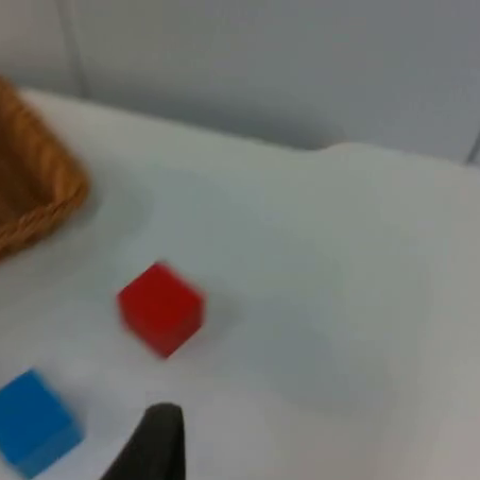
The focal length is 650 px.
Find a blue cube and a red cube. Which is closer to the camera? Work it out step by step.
Blue cube: pixel (26, 418), depth ≈ 43.0 cm
Red cube: pixel (163, 308), depth ≈ 48.2 cm
Compare the depths: 43.0 < 48.2
Closer to the camera: blue cube
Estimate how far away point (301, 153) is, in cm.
64.7
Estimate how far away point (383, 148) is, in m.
0.66
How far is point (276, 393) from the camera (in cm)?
49.9
